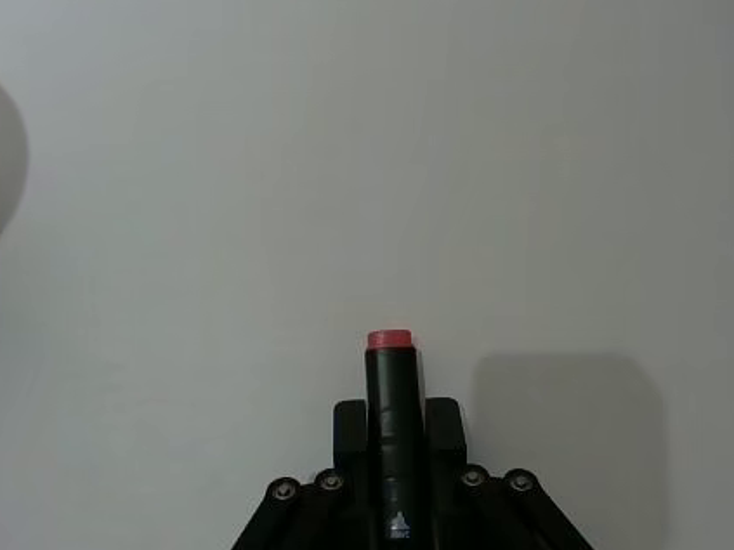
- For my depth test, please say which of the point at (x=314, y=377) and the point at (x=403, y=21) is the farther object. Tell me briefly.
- The point at (x=403, y=21) is farther.
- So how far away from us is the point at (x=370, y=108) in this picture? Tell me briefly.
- Close to 8.7 inches.
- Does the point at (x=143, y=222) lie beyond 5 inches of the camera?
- Yes.
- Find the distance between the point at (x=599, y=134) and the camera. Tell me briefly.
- Approximately 8.6 inches.
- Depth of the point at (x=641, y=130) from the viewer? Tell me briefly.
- About 8.6 inches from the camera.
